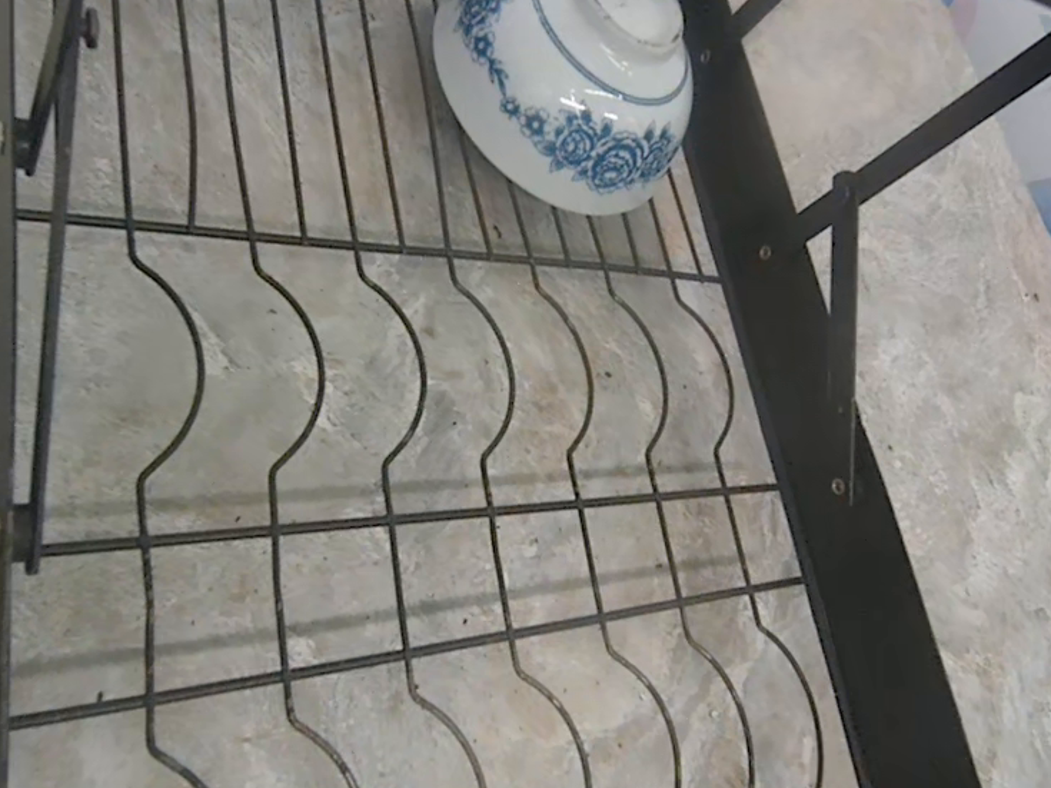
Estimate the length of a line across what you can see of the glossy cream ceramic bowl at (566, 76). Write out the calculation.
Real size: about 9.8 cm
Edge pixels: (438, 75), (689, 75)
Apparent size = 689 - 438 = 251 px
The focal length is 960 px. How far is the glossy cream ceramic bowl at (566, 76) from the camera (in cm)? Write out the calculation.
Depth = focal length * real size / apparent size = 960 * 9.8 / 251 = 37.5 cm
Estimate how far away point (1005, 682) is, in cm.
46.2
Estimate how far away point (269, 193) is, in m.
0.339
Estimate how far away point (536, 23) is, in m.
0.352
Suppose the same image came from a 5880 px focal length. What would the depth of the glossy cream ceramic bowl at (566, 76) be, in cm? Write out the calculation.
Depth = focal length * real size / apparent size = 5880 * 9.8 / 251 = 229.6 cm
